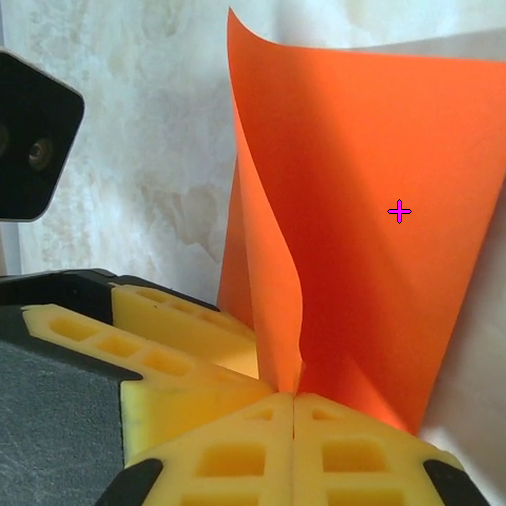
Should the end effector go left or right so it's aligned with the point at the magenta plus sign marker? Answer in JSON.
{"answer": "right"}

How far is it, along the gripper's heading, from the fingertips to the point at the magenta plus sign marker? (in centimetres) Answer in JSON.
{"answer_cm": 1.6}

